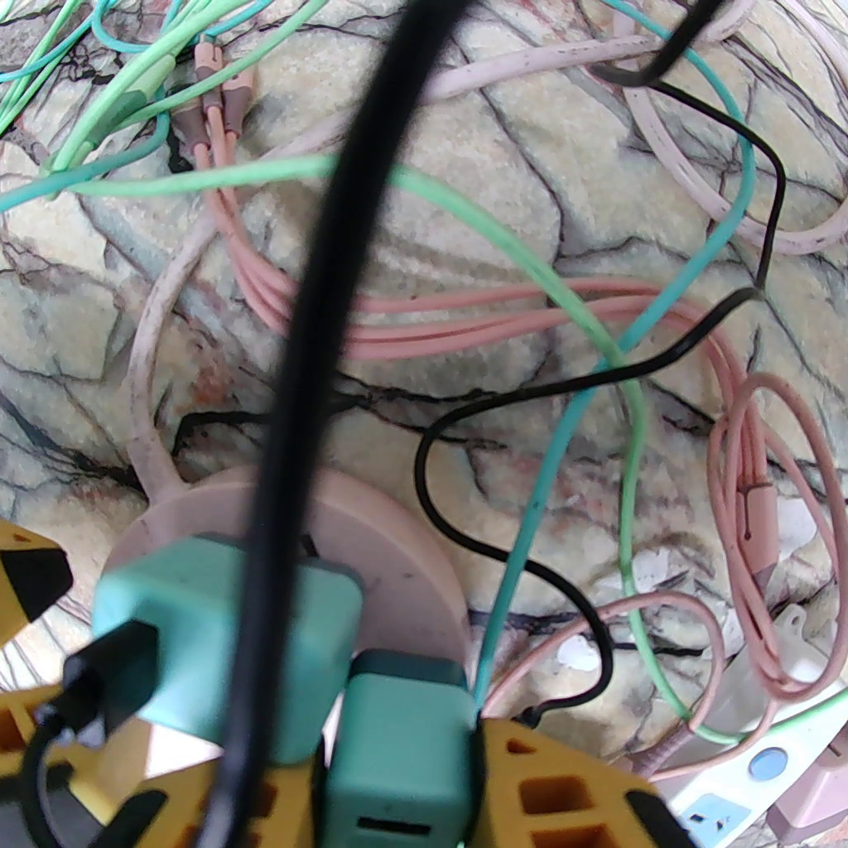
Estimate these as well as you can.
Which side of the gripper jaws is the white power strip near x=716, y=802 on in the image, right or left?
right

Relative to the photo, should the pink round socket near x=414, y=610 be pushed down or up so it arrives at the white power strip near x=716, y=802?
down

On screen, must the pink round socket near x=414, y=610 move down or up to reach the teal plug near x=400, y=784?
down

